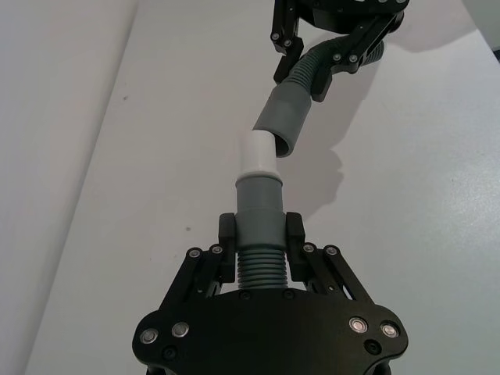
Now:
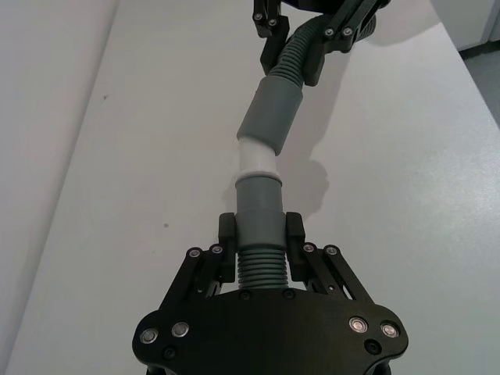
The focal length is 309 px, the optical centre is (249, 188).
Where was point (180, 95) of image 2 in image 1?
[201, 97]
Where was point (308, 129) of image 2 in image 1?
[334, 131]
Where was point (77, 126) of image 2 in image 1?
[98, 126]
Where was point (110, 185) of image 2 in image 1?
[132, 186]
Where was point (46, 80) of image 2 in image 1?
[68, 80]
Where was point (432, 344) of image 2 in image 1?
[477, 360]
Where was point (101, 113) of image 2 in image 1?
[121, 114]
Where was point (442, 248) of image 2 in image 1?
[482, 257]
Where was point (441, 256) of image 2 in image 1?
[482, 266]
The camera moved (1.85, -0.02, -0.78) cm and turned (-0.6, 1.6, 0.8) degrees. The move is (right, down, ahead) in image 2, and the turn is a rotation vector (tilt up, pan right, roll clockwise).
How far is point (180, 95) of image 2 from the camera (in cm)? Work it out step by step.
In image 1: (201, 97)
Lens distortion: small
Without the rotation = (201, 97) rotated by (0.6, -1.6, -0.8) degrees = (191, 94)
Shift in x = 191 - 180 = 11 px
Pixels from centre = 191 - 249 = -58 px
Depth = (focal length * move right - pixels from centre * move ahead) / shift = (309 * 1.85 - (-58) * (-0.78)) / 11 = (571.65 - 45.24) / 11 = 526.41 / 11 = 47.9 cm
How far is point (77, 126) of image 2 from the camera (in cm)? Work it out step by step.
In image 1: (98, 126)
Lens distortion: small
Without the rotation = (98, 126) rotated by (0.6, -1.6, -0.8) degrees = (86, 124)
Shift in x = 86 - 77 = 9 px, too small to triangulate
Depth by eye ≈ 50.2 cm
